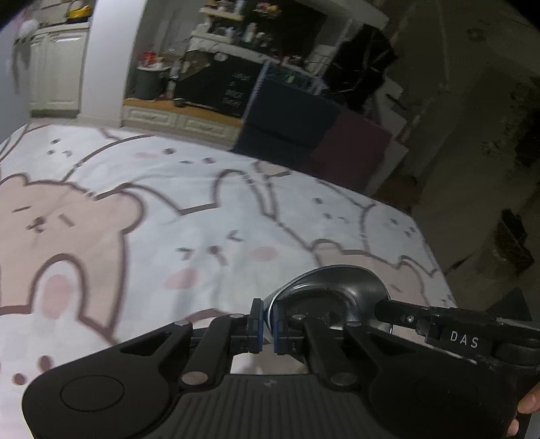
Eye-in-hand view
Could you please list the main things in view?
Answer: Black gripper, shiny metal cup, swirl-patterned surface, part of a hand
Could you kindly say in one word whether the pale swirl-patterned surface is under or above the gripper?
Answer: Under
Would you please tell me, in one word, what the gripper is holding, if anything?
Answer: Cup
Quick one: the point at column 438, row 63 or the point at column 185, row 185, which is farther out from the camera?
Answer: The point at column 438, row 63
